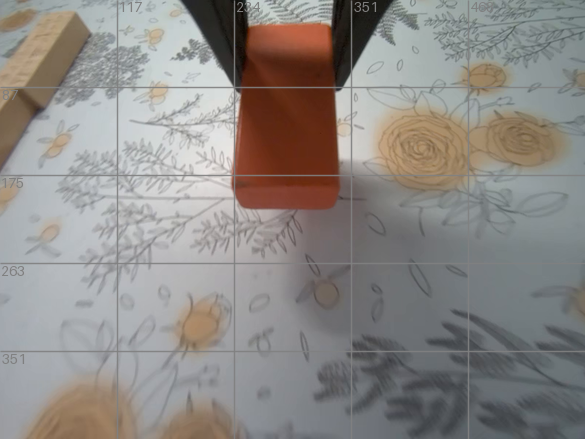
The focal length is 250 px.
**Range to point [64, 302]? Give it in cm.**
10 centimeters

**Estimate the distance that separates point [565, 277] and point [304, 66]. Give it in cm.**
11 centimeters

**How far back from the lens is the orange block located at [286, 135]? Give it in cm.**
7 centimeters

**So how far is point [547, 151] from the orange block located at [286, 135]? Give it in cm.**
12 centimeters

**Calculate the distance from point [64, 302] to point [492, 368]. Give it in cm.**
16 centimeters

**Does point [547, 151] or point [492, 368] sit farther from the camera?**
Point [547, 151]

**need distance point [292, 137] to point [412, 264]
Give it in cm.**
6 centimeters

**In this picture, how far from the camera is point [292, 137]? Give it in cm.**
7 centimeters

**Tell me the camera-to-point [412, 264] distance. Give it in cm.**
9 centimeters

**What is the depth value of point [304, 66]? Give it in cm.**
8 centimeters

